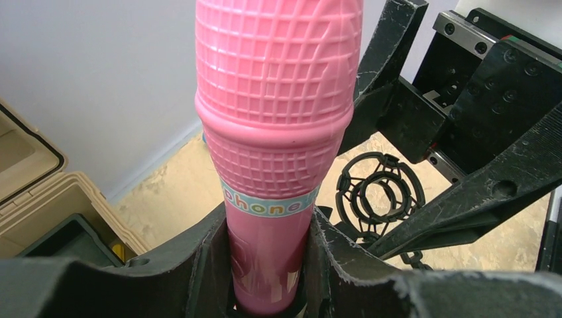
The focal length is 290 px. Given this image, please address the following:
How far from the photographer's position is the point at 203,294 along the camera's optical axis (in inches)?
3.33

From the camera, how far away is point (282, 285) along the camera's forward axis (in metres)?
0.12

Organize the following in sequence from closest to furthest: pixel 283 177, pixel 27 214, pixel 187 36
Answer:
pixel 283 177 < pixel 27 214 < pixel 187 36

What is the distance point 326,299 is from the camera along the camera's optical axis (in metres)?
0.07

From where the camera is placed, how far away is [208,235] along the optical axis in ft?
0.31

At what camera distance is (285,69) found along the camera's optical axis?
6.3cm

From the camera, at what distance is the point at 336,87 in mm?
69

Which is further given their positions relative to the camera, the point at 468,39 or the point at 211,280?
the point at 468,39

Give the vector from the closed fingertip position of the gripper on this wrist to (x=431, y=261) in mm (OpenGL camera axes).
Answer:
(249, -140, -317)

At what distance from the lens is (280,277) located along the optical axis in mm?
118

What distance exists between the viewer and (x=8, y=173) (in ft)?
1.29

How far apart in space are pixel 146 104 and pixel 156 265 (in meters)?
0.59

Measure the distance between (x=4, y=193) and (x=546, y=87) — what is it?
56.4cm

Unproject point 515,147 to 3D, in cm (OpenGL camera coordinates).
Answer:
(9.7, 0.6, -11.9)

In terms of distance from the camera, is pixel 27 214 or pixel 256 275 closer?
pixel 256 275

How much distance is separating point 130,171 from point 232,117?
640 millimetres

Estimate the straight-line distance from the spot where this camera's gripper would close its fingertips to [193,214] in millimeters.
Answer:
453

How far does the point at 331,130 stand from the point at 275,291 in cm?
8.2

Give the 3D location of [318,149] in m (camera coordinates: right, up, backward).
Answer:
(0.009, 0.003, -0.077)

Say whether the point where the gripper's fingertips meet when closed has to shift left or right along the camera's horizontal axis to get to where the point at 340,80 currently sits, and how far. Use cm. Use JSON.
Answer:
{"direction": "right", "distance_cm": 2.1}

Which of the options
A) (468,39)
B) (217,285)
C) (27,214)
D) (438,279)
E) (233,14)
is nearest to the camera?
(438,279)

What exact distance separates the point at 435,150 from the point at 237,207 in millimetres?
144

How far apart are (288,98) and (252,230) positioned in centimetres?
5.1

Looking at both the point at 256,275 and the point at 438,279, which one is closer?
the point at 438,279

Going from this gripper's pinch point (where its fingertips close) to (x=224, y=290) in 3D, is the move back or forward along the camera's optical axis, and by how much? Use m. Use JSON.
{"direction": "back", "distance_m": 0.034}

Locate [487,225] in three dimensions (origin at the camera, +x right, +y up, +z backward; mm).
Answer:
(100, -32, -139)

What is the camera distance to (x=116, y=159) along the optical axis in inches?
22.86
